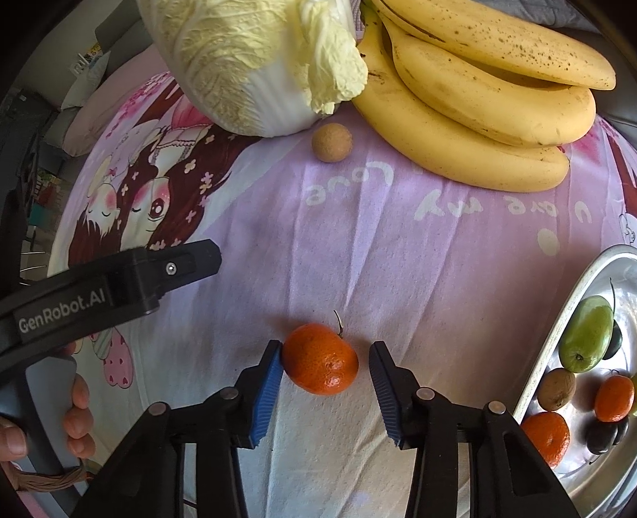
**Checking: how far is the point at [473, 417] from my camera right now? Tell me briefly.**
The camera is 5.9 cm from the point at [473, 417].

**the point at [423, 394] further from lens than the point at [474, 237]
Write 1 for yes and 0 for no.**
0

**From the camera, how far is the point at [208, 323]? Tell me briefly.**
Roughly 14.8 cm.

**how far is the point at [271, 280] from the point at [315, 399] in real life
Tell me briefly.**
Around 7.5 cm, point to point.

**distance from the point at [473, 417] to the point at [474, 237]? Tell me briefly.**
Straight line: 10.5 cm.

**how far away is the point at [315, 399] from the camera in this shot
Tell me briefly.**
Approximately 12.3 cm.

